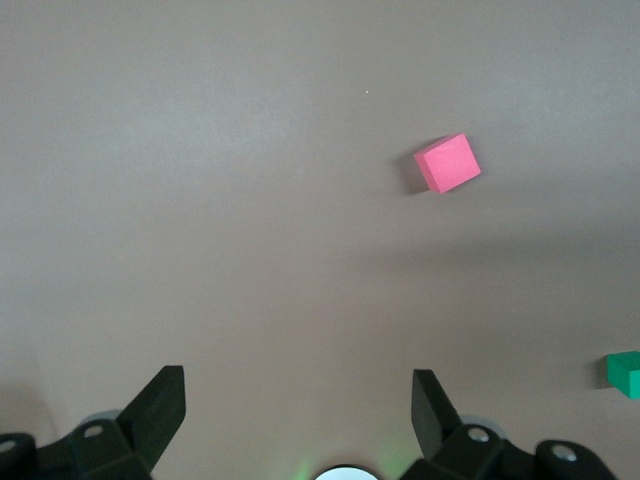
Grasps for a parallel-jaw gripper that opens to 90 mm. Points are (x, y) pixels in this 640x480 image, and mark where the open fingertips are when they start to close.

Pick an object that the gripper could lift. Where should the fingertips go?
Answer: [[417, 180], [472, 143]]

